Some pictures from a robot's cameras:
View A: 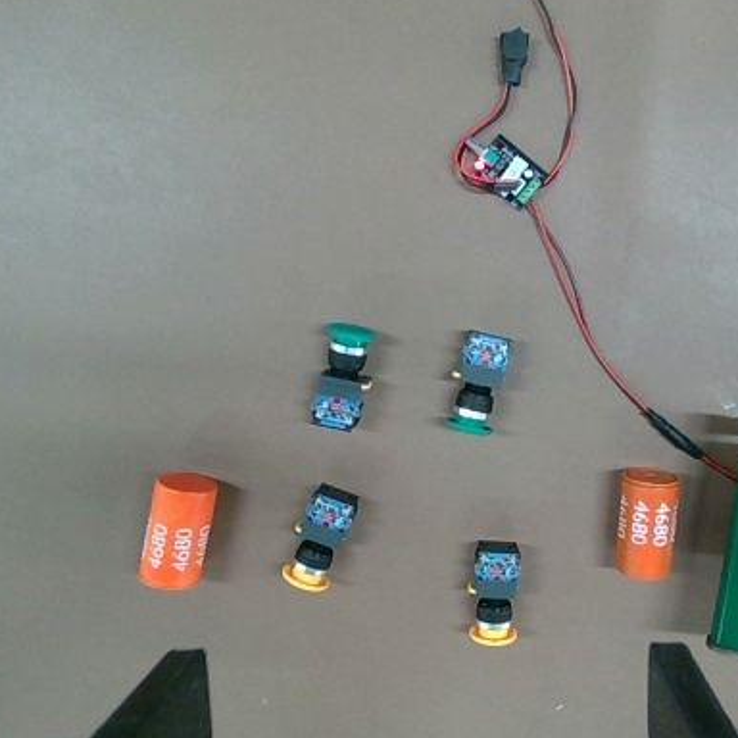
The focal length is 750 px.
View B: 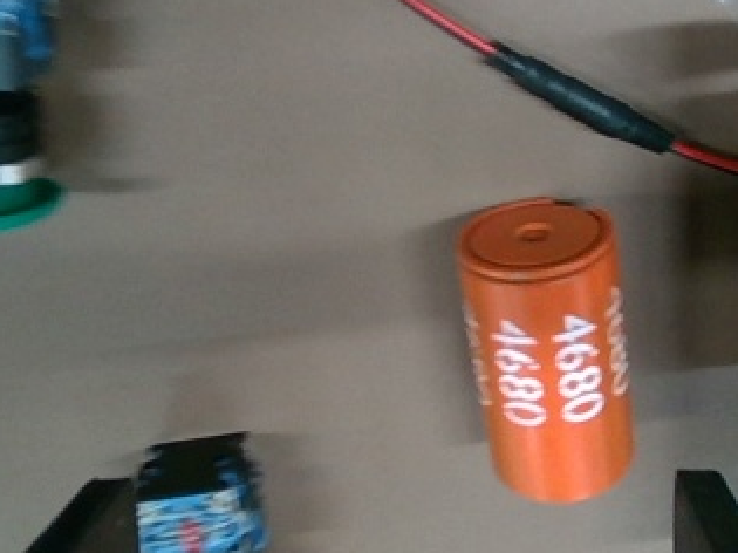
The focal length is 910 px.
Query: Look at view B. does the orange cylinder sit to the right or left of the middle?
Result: right
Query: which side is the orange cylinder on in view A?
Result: left
